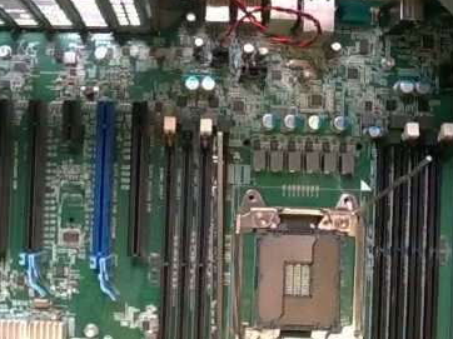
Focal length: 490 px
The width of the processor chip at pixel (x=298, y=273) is 4.9 centimeters.
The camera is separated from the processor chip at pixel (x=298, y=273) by 29.1 centimeters.
